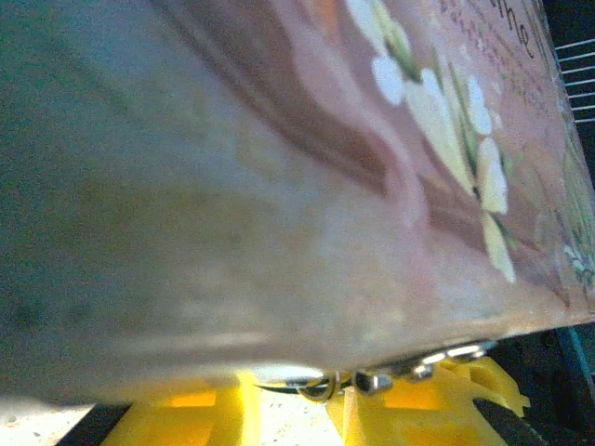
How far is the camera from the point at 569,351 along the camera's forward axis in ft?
0.47

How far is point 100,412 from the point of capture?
0.185 feet

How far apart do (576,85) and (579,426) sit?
582mm

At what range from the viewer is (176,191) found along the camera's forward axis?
4.4cm

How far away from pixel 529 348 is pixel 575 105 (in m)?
0.55

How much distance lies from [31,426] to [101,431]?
102 millimetres

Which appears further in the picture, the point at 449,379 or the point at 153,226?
the point at 449,379

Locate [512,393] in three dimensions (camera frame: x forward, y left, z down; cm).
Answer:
(12.7, -7.6, 6.1)

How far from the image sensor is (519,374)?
13.6 centimetres

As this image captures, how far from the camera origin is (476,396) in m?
0.06

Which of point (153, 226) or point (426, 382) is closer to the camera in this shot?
point (153, 226)

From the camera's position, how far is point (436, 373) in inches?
2.74

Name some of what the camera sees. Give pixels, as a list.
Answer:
- tin [279,186]

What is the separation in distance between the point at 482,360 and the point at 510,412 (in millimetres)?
88

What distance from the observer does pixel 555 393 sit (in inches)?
5.14

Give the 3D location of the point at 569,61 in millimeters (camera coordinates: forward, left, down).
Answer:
(533, -405, -239)

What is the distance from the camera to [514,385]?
0.13 meters
